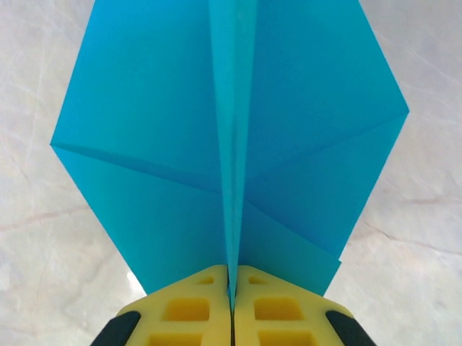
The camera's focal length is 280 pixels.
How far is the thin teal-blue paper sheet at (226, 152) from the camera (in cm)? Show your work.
Real size ≈ 12.9 cm
Edges: (56, 152), (388, 152)
Size in the image = 388 − 56 = 332 px
Distance = focal length × real size / size in the image = 280 × 12.9 / 332 = 10.9 cm
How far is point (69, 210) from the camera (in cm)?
11.7
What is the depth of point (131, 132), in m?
0.100
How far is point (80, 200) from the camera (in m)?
0.116
